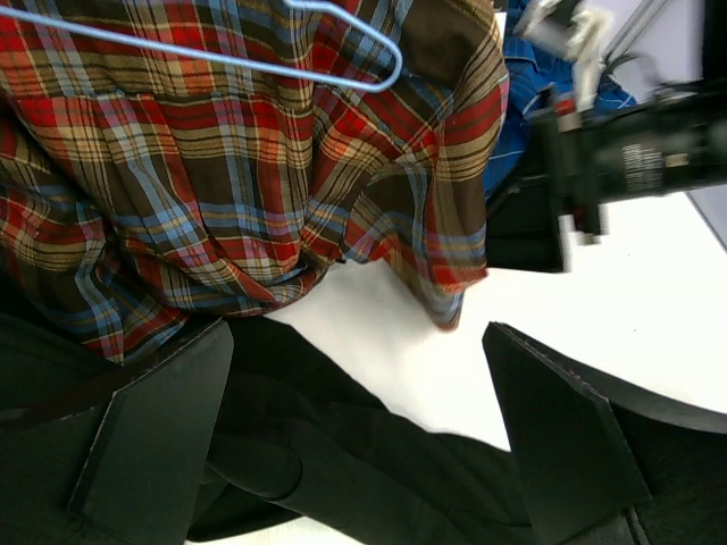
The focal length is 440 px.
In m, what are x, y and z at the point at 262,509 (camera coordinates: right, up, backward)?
(-0.097, -0.222, -0.419)

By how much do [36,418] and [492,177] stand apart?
56.4 cm

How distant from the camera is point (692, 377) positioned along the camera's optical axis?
58.2 centimetres

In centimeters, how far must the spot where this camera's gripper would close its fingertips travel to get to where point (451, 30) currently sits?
19.0

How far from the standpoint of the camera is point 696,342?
60.8cm

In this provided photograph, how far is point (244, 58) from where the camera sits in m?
0.29

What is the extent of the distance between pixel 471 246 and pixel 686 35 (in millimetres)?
778

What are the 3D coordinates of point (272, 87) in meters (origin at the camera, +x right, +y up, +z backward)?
(-0.064, 0.130, -0.304)

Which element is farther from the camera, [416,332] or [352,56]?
[416,332]

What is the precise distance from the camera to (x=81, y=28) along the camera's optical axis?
10.10 inches

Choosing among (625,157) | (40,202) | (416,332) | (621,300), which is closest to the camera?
(625,157)

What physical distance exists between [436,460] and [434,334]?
14.6 centimetres

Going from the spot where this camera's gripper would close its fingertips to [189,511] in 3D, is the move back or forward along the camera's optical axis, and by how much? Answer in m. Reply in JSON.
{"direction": "back", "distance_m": 0.035}

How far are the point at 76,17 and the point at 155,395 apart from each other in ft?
0.90

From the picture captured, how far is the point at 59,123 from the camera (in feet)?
0.97

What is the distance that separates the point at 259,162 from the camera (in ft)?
1.14

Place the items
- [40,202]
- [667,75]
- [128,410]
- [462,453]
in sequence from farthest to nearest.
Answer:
[667,75] → [462,453] → [40,202] → [128,410]

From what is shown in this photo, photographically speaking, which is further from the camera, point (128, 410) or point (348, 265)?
point (348, 265)

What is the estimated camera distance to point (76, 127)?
29.9 cm

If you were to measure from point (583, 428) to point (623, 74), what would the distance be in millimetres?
1035

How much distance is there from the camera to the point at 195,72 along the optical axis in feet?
0.97

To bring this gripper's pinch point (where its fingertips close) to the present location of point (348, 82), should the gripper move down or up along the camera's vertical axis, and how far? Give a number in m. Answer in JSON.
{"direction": "up", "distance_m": 0.145}

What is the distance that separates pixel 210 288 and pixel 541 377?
372 mm

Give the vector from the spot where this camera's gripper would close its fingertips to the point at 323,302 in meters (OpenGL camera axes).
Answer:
(-0.048, -0.012, -0.379)

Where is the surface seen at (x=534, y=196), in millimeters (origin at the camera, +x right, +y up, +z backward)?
(108, 51, -281)

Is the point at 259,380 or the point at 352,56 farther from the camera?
the point at 259,380

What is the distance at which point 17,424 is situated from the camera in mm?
64
